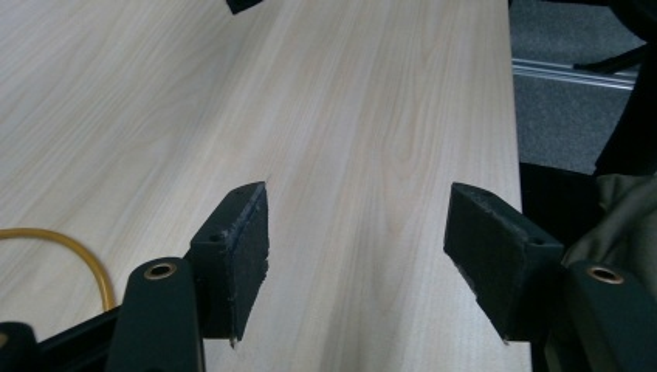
How far into the scene is the spot at pixel [360, 31], counting from the camera? -> 0.297 metres
camera distance: the spot at pixel [378, 155] less than the spot at pixel [341, 320]? -> no
distance from the spot at pixel [292, 306] to the spot at pixel [378, 155]? -> 0.108 metres
